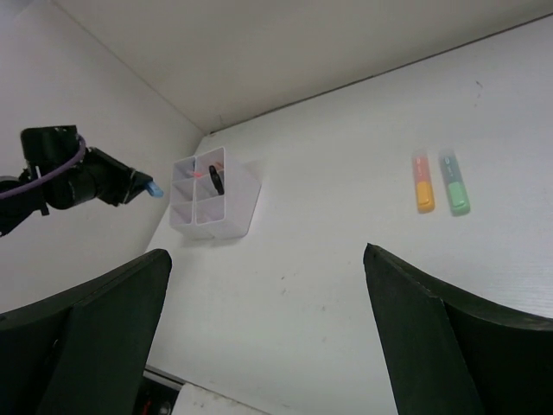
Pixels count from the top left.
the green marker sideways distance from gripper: right 10 inches
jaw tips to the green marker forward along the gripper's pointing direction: 9 inches
